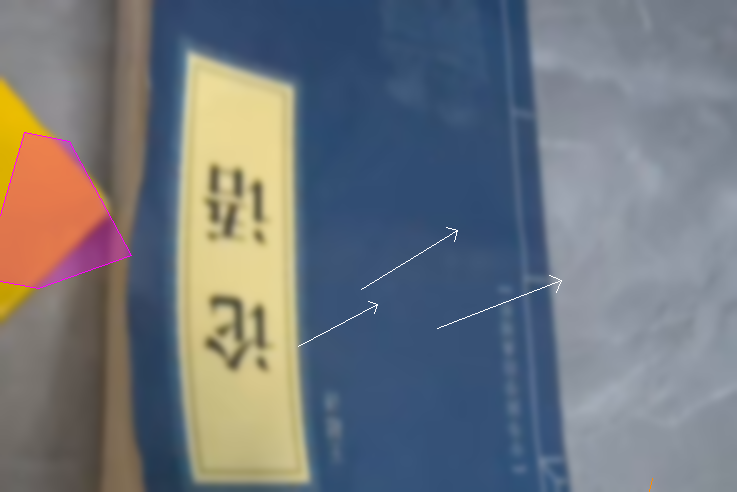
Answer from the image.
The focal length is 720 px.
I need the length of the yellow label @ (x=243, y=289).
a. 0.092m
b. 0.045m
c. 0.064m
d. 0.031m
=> a. 0.092m
